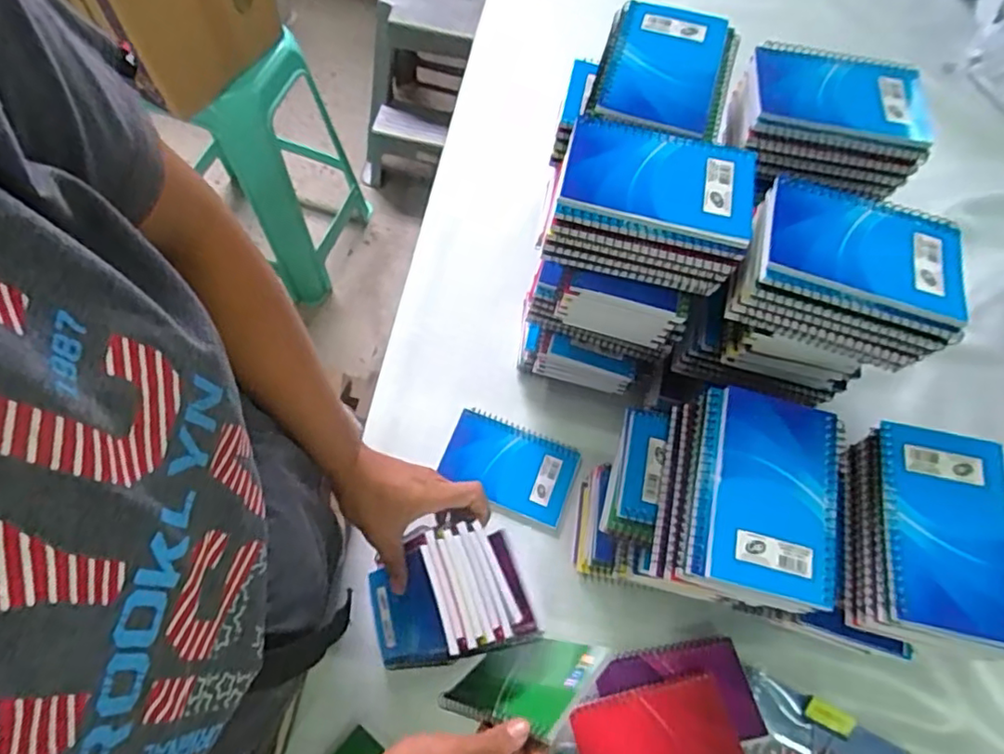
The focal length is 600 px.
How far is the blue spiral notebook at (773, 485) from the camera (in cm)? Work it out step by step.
Opposite edges: (761, 394), (761, 605)
Physical size ≈ 14.0 cm
Size in the image = 605 - 394 = 211 px
Depth = focal length · physical size / size in the image = 600 · 14.0 / 211 = 39.8 cm
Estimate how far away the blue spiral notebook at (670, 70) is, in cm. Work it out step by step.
Opposite edges: (600, 58), (726, 88)
Physical size ≈ 9.9 cm
Size in the image = √((726 - 600)² + (88 - 58)²) = 130 px
Depth = focal length · physical size / size in the image = 600 · 9.9 / 130 = 45.7 cm
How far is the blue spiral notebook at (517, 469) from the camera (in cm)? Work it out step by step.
Opposite edges: (449, 440), (569, 492)
Physical size ≈ 13.4 cm
Size in the image = √((569 - 449)² + (492 - 440)²) = 131 px
Depth = focal length · physical size / size in the image = 600 · 13.4 / 131 = 61.4 cm
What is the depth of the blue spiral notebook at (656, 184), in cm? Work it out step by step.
Opposite edges: (563, 166), (753, 208)
Physical size ≈ 13.6 cm
Size in the image = √((753 - 563)² + (208 - 166)²) = 195 px
Depth = focal length · physical size / size in the image = 600 · 13.6 / 195 = 41.8 cm
